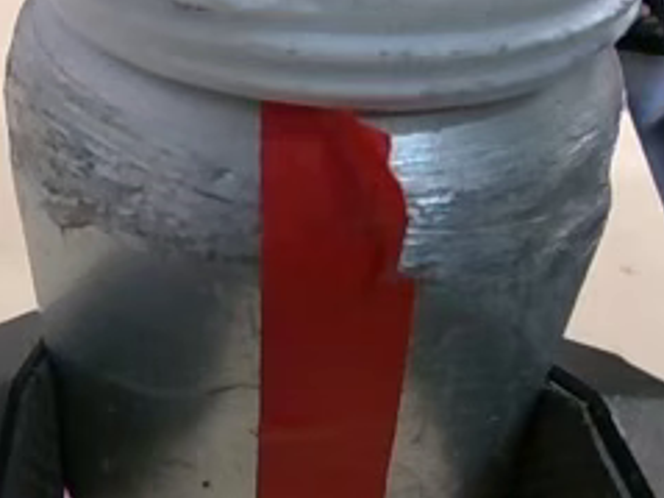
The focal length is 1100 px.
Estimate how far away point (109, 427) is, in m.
0.081
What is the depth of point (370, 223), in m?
0.065
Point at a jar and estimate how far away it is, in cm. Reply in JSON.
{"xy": [312, 179], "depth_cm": 6.4}
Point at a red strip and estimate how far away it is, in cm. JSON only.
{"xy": [337, 299], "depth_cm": 6.7}
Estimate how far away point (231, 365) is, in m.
0.071
